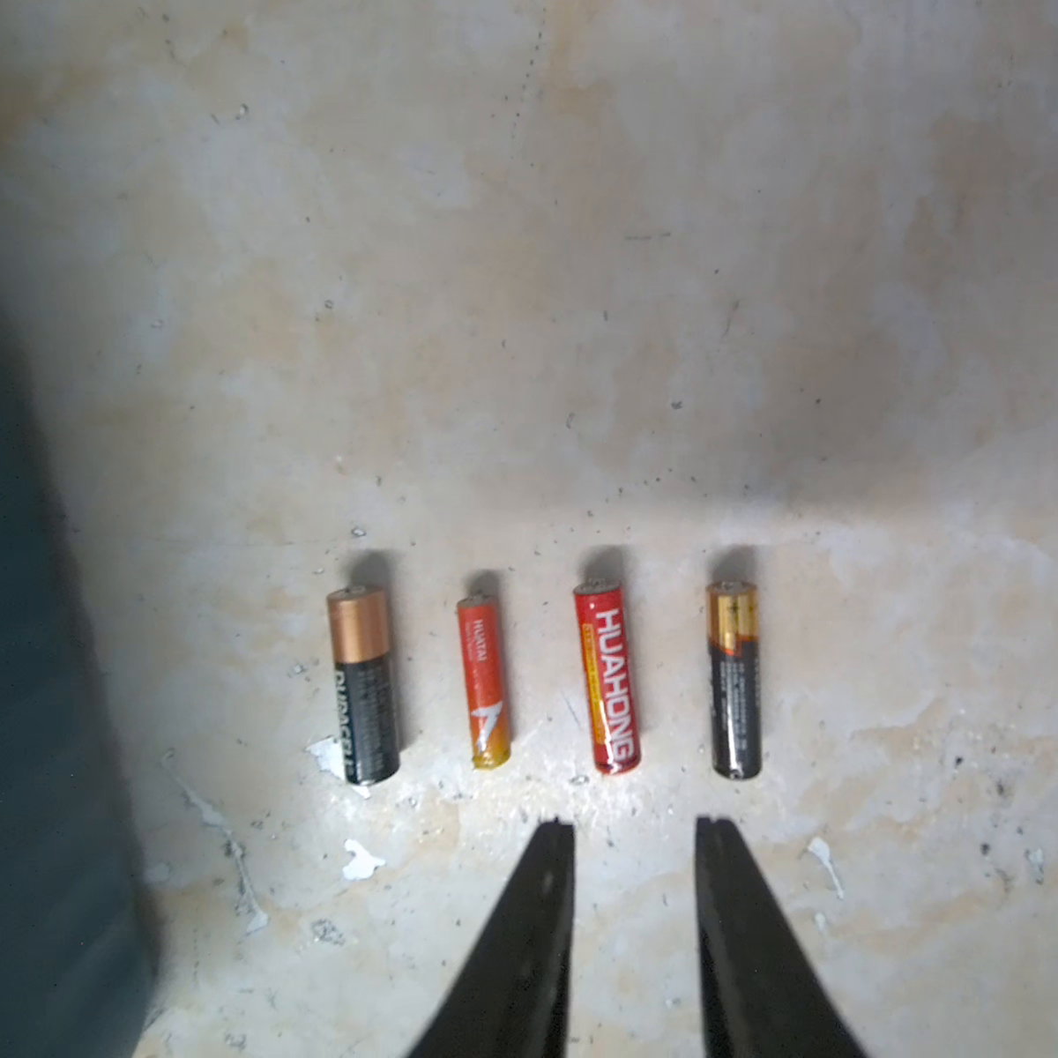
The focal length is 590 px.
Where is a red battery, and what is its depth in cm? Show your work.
Location: (607, 679)
Edges: (597, 579), (619, 774)
Size in pixels = sqrt((619 - 597)^2 + (774 - 579)^2) = 196 px
Real size: about 4.9 cm
Distance from the camera = focal length * real size / size in pixels = 590 * 4.9 / 196 = 14.8 cm
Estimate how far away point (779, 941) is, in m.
0.07
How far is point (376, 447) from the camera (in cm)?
15.8
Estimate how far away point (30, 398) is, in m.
0.15
